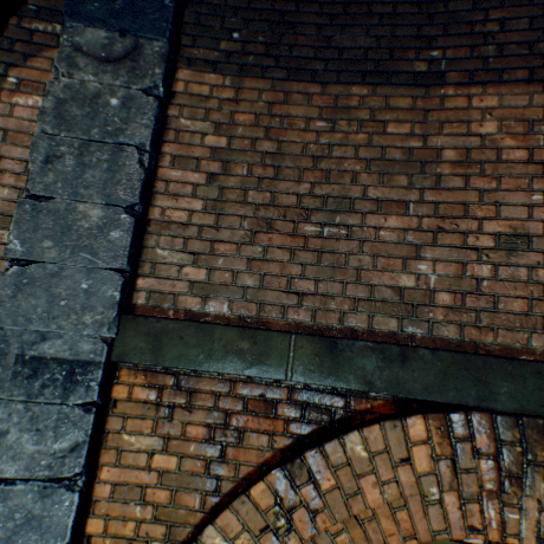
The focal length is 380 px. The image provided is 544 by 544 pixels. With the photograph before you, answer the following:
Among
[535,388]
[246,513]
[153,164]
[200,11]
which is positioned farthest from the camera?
[200,11]

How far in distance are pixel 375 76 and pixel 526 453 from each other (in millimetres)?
2409

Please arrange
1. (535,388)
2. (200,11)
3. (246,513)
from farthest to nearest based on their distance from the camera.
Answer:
(200,11), (246,513), (535,388)

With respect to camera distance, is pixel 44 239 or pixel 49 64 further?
pixel 49 64

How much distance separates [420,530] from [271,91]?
2.84m

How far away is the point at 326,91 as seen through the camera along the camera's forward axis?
2534 mm

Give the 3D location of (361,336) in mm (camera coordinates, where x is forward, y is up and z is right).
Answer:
(2269, -386, 548)

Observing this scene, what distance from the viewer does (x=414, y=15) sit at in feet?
8.10

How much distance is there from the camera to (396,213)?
2.32 m

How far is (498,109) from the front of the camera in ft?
7.28

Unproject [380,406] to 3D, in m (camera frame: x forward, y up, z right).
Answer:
(2.19, -0.78, 0.64)

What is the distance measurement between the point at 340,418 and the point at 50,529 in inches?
63.7

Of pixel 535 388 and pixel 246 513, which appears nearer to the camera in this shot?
pixel 535 388

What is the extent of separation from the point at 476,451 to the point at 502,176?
1.56 m

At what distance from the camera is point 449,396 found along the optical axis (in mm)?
2002

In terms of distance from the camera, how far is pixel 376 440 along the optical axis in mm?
2046

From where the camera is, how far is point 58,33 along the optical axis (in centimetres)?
266

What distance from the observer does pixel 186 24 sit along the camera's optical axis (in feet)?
8.86

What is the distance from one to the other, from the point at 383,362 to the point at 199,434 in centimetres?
118

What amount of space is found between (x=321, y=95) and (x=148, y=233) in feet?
4.90

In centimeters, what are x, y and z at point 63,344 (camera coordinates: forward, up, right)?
(226, -40, -115)

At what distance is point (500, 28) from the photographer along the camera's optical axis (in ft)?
7.48

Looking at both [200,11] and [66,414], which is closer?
[66,414]
